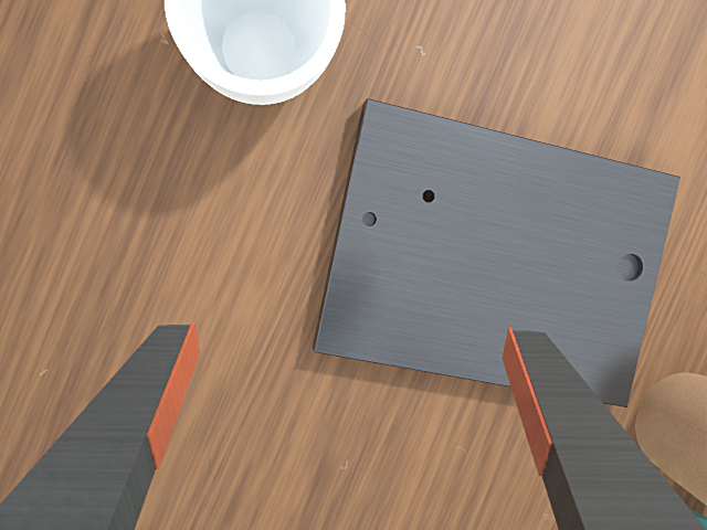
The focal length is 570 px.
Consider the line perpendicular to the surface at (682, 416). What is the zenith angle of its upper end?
About 86°
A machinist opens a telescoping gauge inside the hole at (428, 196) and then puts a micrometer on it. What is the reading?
About 0.5 cm
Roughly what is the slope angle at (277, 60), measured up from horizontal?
About 0°
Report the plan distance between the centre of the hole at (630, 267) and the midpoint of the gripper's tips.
About 13.8 cm
